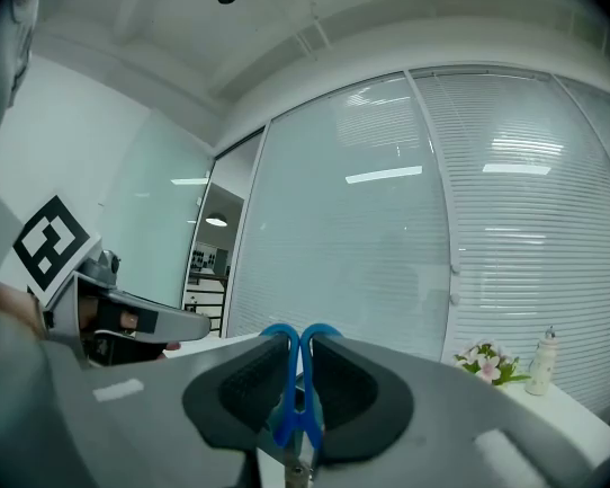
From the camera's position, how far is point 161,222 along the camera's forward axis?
1423 mm

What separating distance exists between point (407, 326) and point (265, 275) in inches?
28.75

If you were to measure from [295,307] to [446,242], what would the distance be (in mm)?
681

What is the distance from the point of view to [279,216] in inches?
38.24

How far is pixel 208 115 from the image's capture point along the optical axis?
1887 millimetres

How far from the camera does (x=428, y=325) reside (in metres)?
0.473

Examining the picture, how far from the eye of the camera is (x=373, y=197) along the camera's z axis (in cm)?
69.5

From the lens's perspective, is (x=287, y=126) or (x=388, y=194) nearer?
(x=388, y=194)

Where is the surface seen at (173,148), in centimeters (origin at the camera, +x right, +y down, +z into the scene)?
(-144.3, -107.4, 146.2)

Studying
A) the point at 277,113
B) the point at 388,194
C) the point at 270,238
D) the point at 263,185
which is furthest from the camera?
the point at 277,113

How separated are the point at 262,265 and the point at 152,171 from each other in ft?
5.279

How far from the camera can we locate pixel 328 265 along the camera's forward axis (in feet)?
2.418

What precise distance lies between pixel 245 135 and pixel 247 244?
1227mm

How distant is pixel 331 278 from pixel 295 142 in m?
0.934

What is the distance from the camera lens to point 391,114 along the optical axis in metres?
0.729

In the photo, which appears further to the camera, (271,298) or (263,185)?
(263,185)

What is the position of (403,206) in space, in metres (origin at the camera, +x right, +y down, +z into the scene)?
(0.390, -0.149, 0.616)

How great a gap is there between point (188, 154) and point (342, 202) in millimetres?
1922

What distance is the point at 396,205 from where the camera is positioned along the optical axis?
0.632 meters

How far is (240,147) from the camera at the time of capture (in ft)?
5.541

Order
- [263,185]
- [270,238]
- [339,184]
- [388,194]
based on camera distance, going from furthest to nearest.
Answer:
1. [263,185]
2. [270,238]
3. [339,184]
4. [388,194]

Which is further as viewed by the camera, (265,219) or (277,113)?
(277,113)

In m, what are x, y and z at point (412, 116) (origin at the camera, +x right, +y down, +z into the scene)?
(0.540, -0.641, 0.661)
